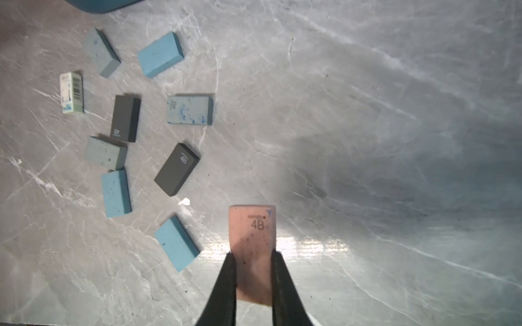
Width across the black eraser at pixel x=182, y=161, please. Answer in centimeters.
Something like 2.7 cm.
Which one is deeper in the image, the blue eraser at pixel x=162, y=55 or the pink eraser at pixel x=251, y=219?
The blue eraser is the farther one.
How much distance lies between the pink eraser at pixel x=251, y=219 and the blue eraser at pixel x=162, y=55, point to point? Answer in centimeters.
Roughly 17.8 cm.
